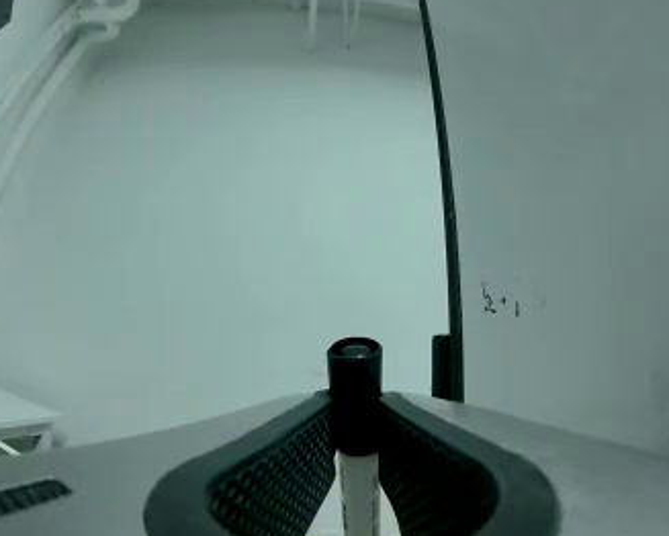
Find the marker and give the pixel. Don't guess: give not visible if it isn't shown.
[354, 502]

